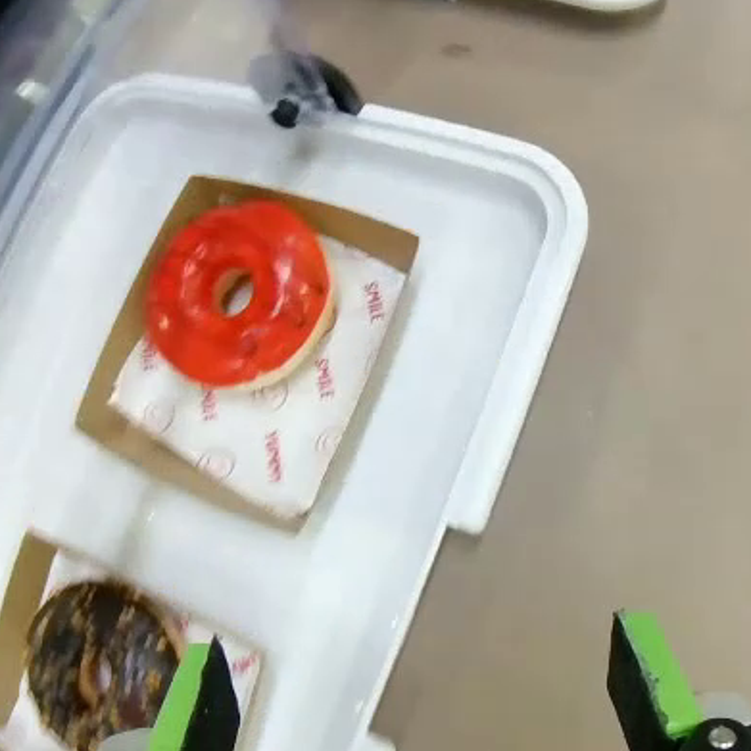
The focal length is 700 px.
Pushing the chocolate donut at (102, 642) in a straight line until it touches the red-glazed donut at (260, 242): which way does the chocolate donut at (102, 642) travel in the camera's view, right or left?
Right.
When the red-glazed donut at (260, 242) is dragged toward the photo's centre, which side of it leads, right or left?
Right.
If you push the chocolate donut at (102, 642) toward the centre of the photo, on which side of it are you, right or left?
Left.
